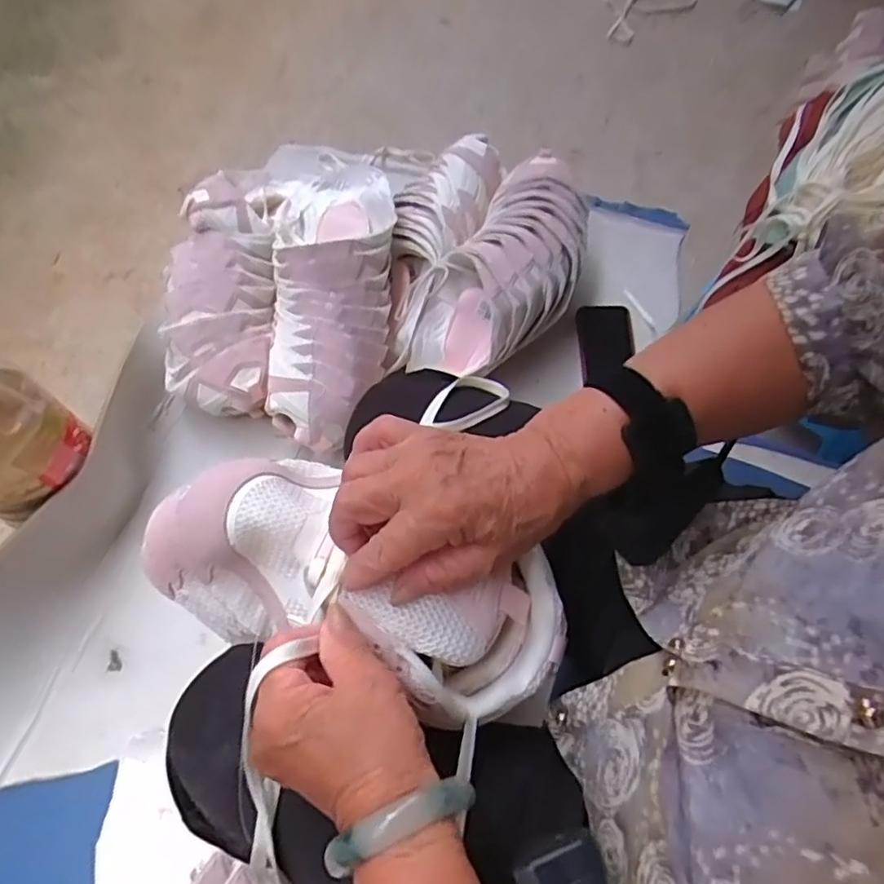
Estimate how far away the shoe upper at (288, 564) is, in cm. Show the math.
Edges: (157, 506), (558, 666)
Physical span: about 24.9 cm
Span in the image = sqrt((558 - 157)^2 + (666 - 506)^2) = 432 px
Focal length: about 630 px
Depth = focal length * physical span / span in the image = 630 * 24.9 / 432 = 36.3 cm
